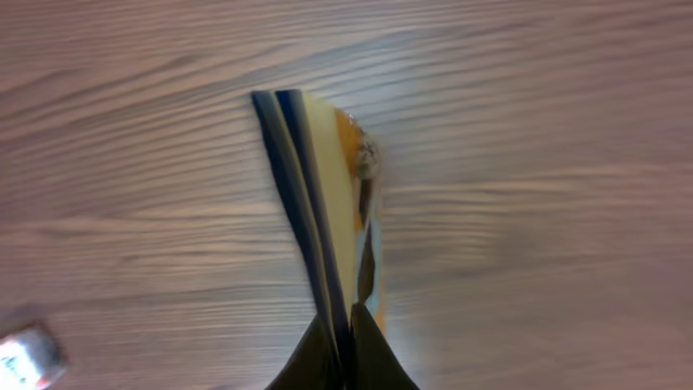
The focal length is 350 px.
What is the direct line distance between the spot at (51, 192) and the spot at (206, 133) (centimeters)? ~14.1 cm
Depth estimate for the spot at (47, 250), please. Report lengths in centimeters. ~29.6 cm
In this picture, how far from the camera is the spot at (51, 192) (centimeters)? ~28.9 cm
How far away from the viewer does the spot at (81, 81) sit (centimeters)? ~27.7 cm
